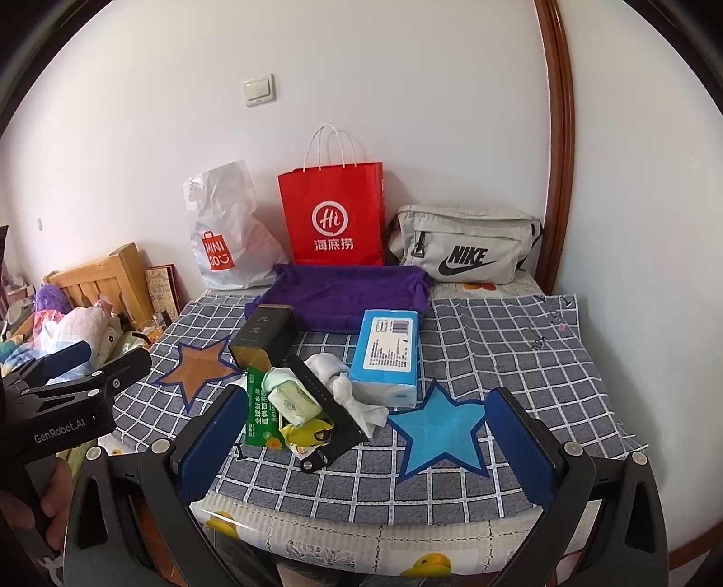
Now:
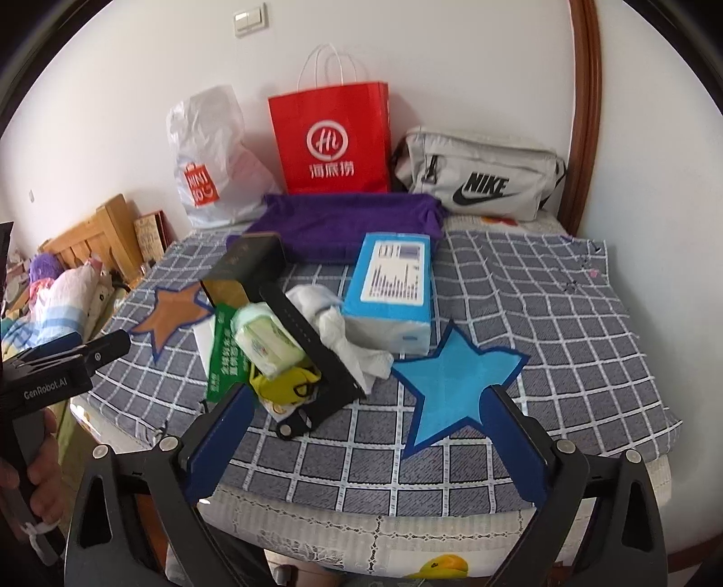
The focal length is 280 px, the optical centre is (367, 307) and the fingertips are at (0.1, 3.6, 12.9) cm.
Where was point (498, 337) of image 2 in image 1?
[471, 392]
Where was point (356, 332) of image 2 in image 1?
[360, 392]
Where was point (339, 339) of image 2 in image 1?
[348, 398]
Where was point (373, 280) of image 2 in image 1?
[372, 352]
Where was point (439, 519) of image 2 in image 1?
[426, 526]
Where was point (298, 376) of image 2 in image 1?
[317, 426]
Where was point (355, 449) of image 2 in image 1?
[361, 477]
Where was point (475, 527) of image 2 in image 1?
[454, 533]
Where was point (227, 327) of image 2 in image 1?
[258, 387]
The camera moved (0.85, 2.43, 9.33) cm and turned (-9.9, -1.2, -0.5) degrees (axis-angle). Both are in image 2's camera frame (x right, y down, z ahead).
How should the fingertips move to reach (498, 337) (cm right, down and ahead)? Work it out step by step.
Match in image 1: (471, 392)
Lens distortion: small
Without the rotation = (471, 392) rotated by (9.9, 1.2, 0.5) degrees = (473, 343)
Parallax in x = 473 - 498 = -25 px
Pixels from centre = 473 - 367 = 106 px
Depth = (focal length * move right - pixels from centre * move ahead) / parallax = (280 * 0.85 - 106 * 9.33) / (-25) = (238 - 988.98) / (-25) = -750.98 / (-25) = 30.0 cm
Right of the camera ~ 15.4 cm
Down from the camera ~ 3.6 cm
Offset = (right, down, depth) - fingertips = (15.4, 3.6, 30.0) - (0.1, 3.6, 12.9) = (15.3, 0.0, 17.1) cm
If I closed now, would that point be between the fingertips? no
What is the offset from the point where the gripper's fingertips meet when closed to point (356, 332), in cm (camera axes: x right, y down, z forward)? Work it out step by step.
Match in image 1: (360, 392)
Lens distortion: too large to triangulate
Depth by eye ~ 28.6 cm
Right of the camera = (x - centre x) * depth / focal length = (356 - 367) * 28.6 / 280 = -1.1 cm
Down from the camera = (y - centre y) * depth / focal length = (332 - 307) * 28.6 / 280 = 2.6 cm
Offset = (right, down, depth) - fingertips = (-1.1, 2.6, 28.6) - (0.1, 3.6, 12.9) = (-1.2, -1.0, 15.7) cm
If I closed now, would that point be between the fingertips? no
